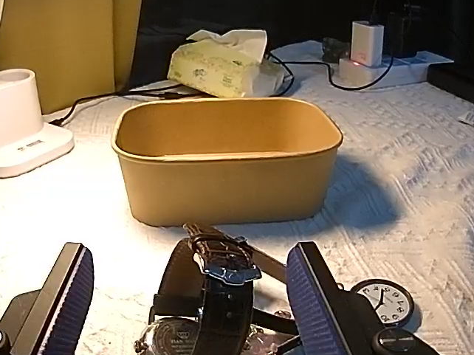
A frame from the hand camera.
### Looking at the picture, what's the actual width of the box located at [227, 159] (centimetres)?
14.6 cm.

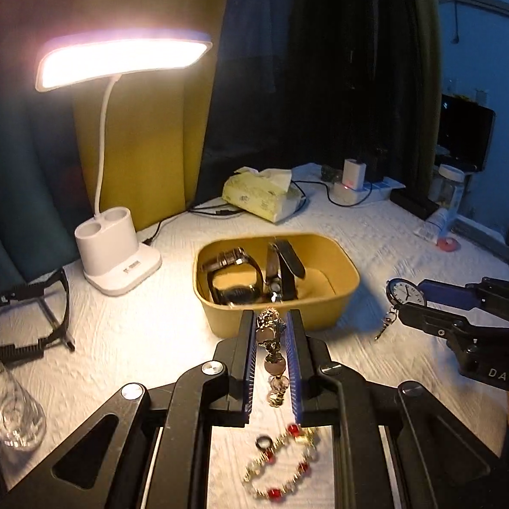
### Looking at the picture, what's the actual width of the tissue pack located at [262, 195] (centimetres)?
8.7 cm.

